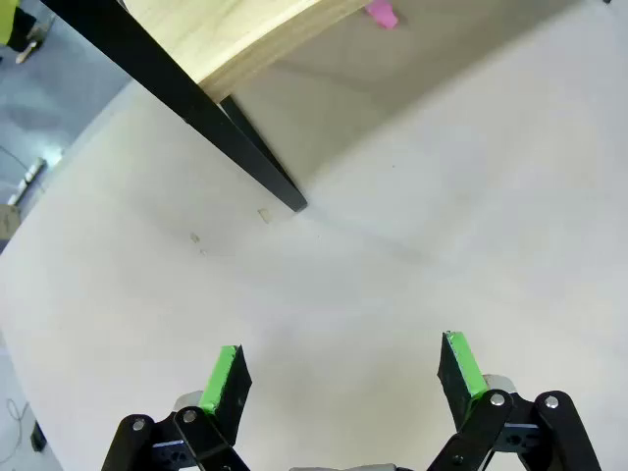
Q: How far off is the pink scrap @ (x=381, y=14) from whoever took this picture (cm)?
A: 26.5
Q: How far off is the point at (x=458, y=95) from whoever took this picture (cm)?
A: 24.4
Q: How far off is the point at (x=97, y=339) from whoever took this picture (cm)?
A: 27.5
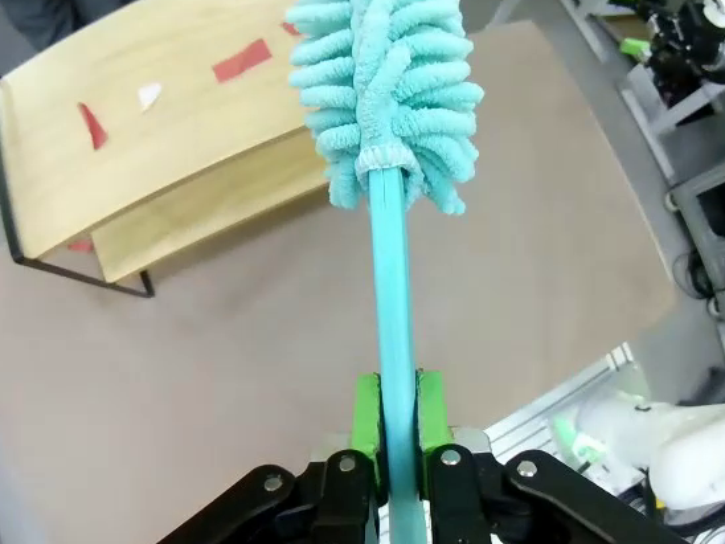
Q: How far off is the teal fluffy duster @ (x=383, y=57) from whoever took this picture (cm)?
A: 12.0
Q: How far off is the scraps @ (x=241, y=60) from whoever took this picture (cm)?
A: 37.2
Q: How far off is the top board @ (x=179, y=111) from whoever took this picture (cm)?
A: 36.3
